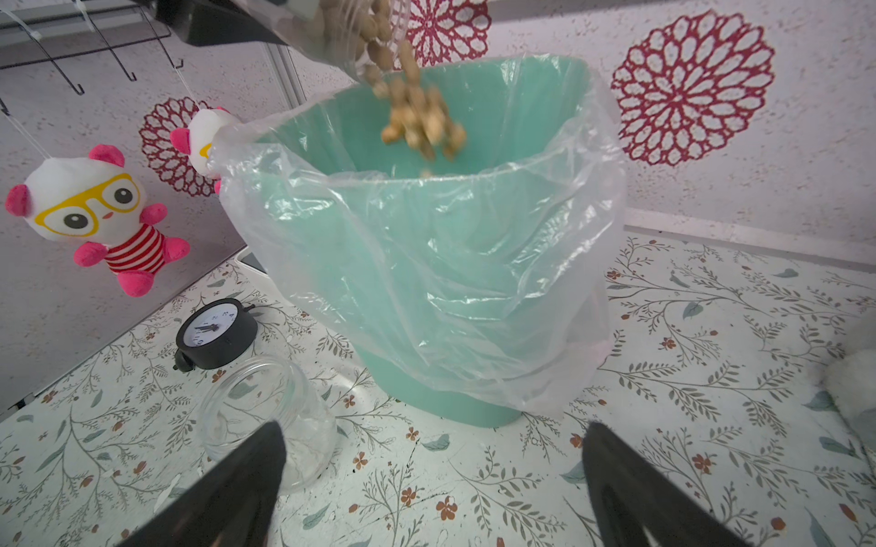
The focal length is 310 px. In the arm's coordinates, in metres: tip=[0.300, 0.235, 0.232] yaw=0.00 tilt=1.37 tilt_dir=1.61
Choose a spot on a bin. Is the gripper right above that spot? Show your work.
Bin: at (427, 292)
Where the gripper would land: below the image
Offset right in the image ≈ -0.006 m
Offset up in the image ≈ 0.072 m
Image right, in the arm's axes = (cos(yaw), sin(yaw)) = (cos(0.00), sin(0.00)) = (1.000, 0.000)
Image up, in the arm's axes = (-sin(yaw), cos(yaw)) = (0.000, 1.000)
Move = offset right × image right + offset up × image up = -0.006 × (1.000, 0.000) + 0.072 × (0.000, 1.000) = (-0.006, 0.072) m
New position = tip + move = (0.300, 0.235) + (-0.006, 0.072) = (0.294, 0.307) m
Distance to move = √((-0.006)² + 0.072²) = 0.072 m
Lined up (within 0.02 m)? 0.072 ≥ 0.02, so no
